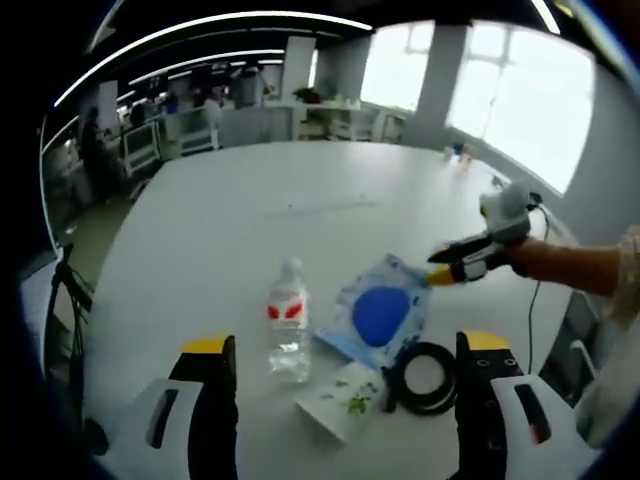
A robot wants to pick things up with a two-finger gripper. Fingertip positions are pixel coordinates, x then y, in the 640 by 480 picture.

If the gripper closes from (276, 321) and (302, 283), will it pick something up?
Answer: No

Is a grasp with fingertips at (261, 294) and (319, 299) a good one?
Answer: Yes

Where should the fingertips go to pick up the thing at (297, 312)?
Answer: [[264, 299], [315, 302]]

